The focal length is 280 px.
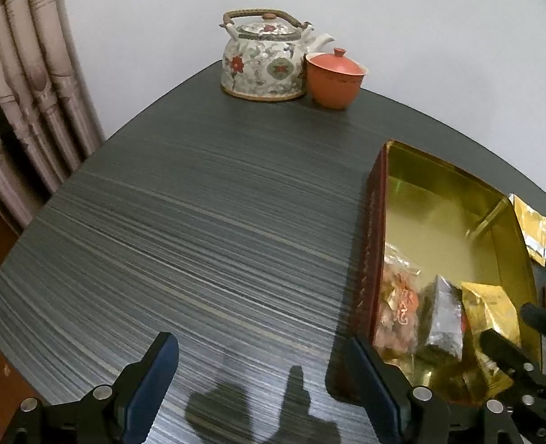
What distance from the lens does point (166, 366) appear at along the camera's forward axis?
8.7 cm

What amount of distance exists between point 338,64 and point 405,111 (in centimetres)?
17.3

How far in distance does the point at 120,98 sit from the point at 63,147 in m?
0.244

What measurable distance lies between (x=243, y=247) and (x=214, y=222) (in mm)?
36

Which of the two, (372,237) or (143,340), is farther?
(372,237)

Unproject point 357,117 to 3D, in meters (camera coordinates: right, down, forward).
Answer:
(0.123, -0.156, 0.376)

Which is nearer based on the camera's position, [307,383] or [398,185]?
[307,383]

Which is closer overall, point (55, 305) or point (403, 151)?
point (55, 305)

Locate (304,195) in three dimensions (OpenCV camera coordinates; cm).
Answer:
(3.0, -2.5, 26.1)

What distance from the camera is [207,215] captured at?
0.236 m

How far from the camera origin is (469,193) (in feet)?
0.852

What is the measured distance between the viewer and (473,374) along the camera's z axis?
0.489 ft

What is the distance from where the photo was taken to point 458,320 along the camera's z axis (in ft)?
0.534

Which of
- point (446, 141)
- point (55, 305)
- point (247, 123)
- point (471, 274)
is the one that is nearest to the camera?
point (55, 305)

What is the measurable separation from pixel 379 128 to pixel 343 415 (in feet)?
1.180

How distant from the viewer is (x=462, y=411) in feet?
0.183

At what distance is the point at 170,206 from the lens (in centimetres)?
23.9

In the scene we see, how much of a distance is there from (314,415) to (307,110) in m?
0.360

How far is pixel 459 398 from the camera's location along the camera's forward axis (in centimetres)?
14.7

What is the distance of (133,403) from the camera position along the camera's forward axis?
5.8cm

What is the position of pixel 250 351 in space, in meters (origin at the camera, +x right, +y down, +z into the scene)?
(-0.014, 0.085, 0.168)

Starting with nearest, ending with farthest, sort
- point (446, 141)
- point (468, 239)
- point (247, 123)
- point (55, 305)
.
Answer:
point (55, 305), point (468, 239), point (247, 123), point (446, 141)

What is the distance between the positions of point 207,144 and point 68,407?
0.284m
